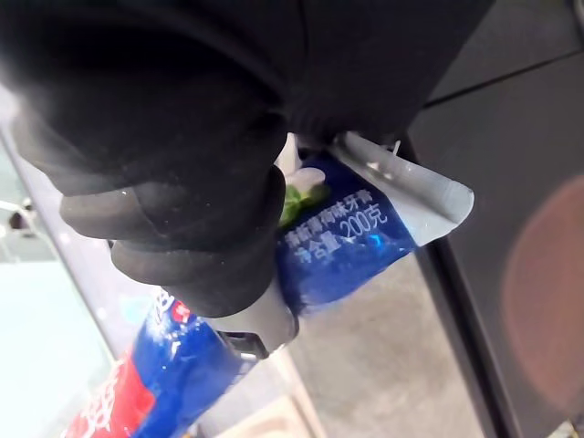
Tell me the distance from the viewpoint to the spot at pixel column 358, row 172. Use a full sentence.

From where the picture was taken, the spot at pixel column 358, row 172 is about 9.3 centimeters away.

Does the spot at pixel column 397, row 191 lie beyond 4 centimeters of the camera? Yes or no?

yes

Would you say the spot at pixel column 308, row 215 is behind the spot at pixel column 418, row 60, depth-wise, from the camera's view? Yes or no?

yes

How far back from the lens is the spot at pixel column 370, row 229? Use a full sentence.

From the look of it, the spot at pixel column 370, row 229 is 8.4 centimeters from the camera.

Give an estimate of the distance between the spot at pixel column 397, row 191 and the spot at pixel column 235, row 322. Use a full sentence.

As the crow flies, the spot at pixel column 397, row 191 to the spot at pixel column 235, row 322 is 6.3 centimeters.

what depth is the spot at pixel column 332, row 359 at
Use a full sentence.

In camera coordinates, the spot at pixel column 332, row 359 has a depth of 22.0 centimeters.

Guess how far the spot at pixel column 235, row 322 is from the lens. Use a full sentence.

Seen from the camera, the spot at pixel column 235, row 322 lies at a depth of 7.6 centimeters.

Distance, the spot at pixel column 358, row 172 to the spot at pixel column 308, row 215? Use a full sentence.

The 3D distance between the spot at pixel column 358, row 172 and the spot at pixel column 308, row 215 comes to 2.4 centimeters.

